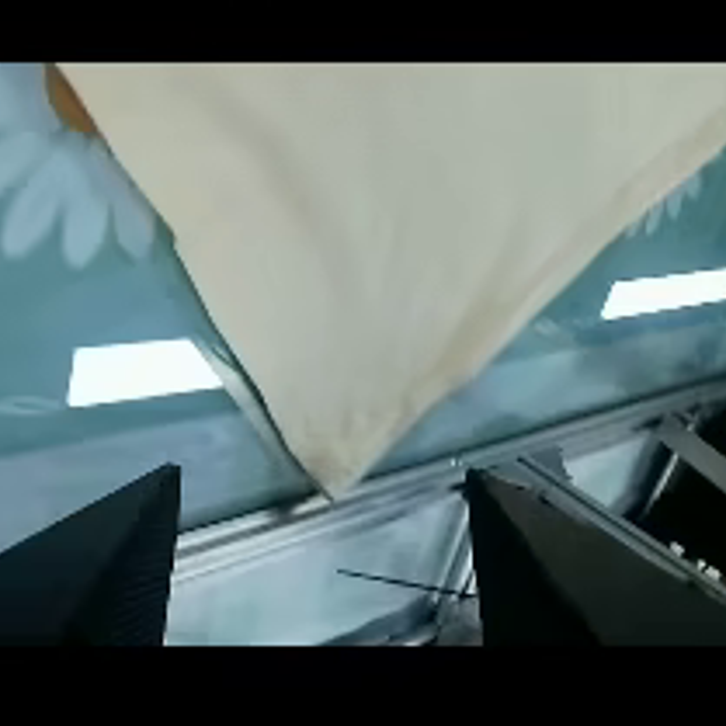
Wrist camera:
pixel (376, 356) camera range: 36.6 centimetres
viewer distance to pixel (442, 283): 37.3 centimetres
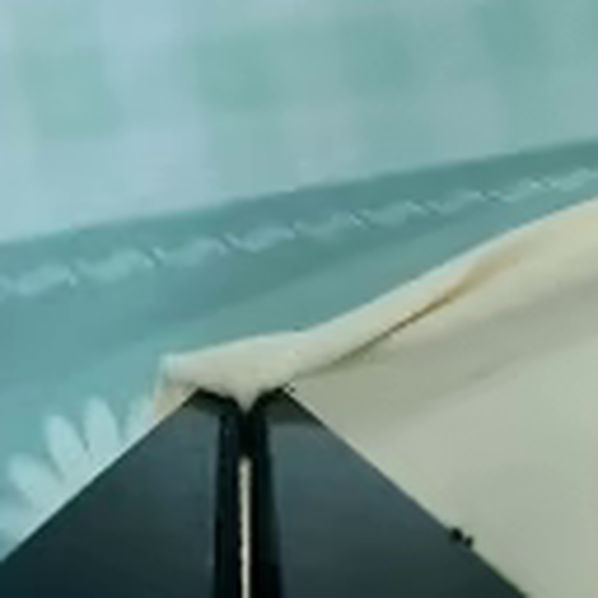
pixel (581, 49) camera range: 58.4 centimetres
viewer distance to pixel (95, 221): 47.9 centimetres
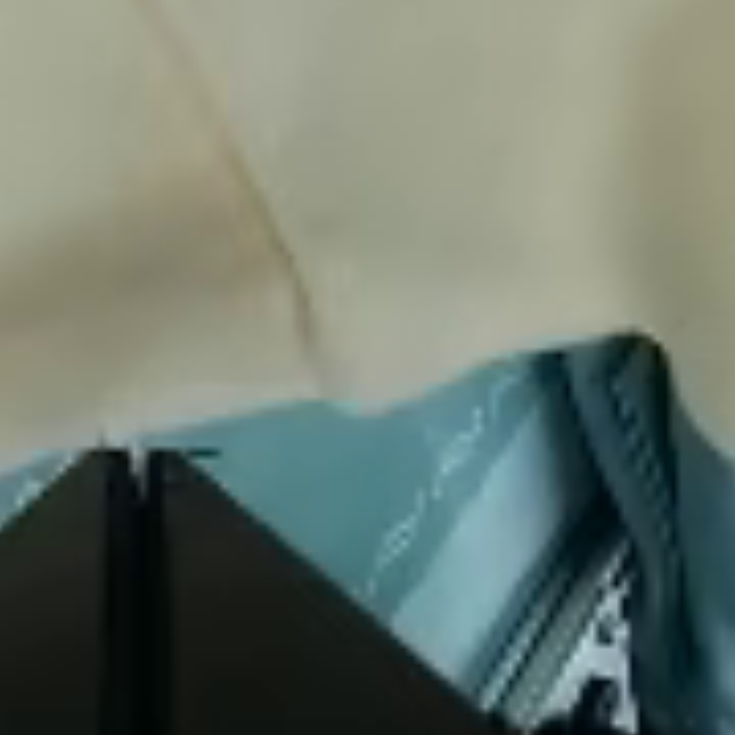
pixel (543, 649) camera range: 56.2 centimetres
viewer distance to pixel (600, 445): 58.1 centimetres
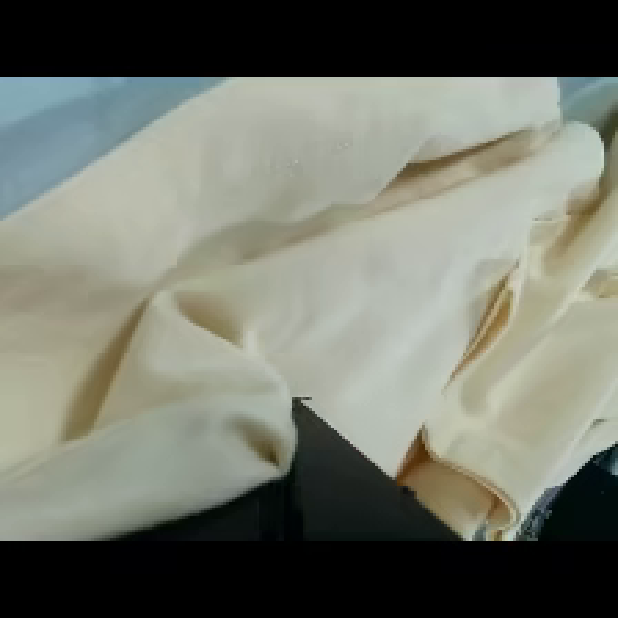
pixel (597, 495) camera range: 61.4 centimetres
